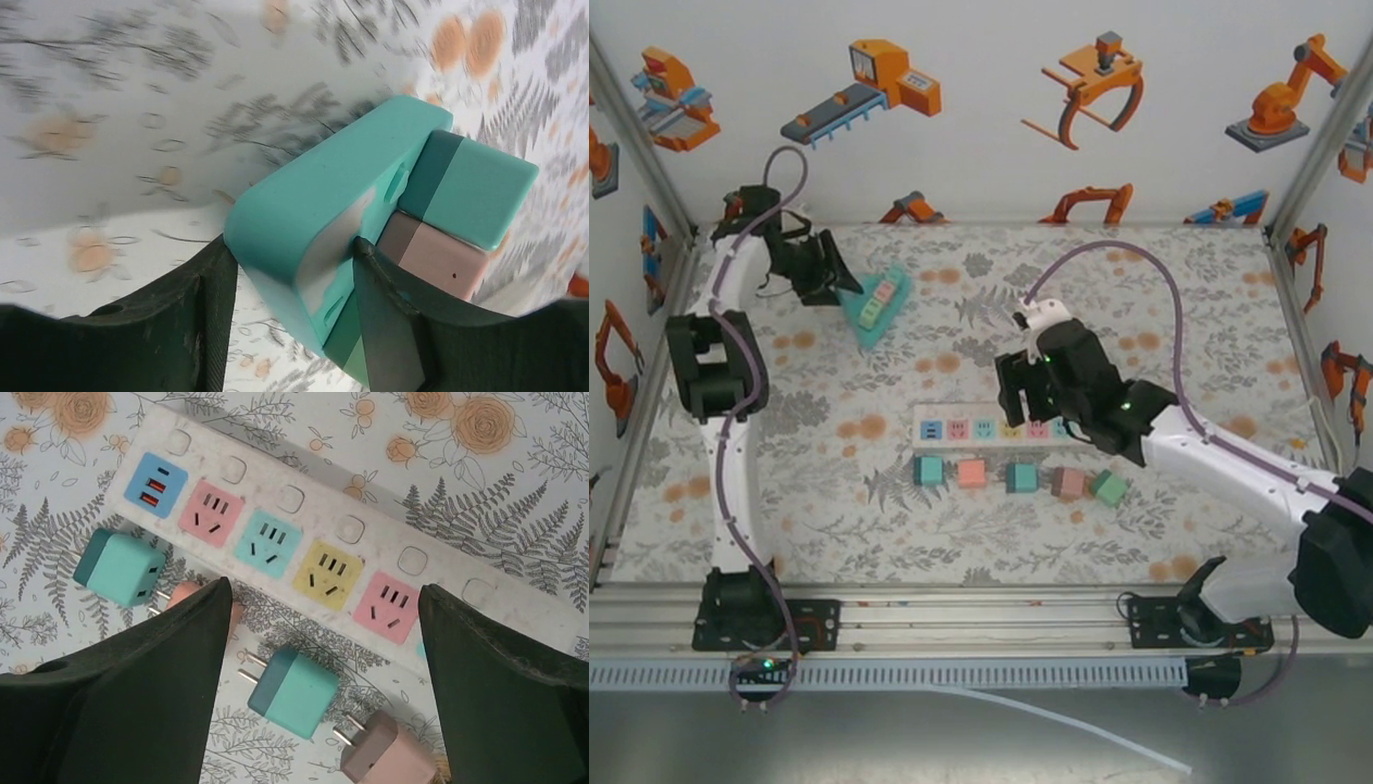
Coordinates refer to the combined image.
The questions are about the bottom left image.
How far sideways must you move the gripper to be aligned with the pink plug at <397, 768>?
Right by 4.3 cm.
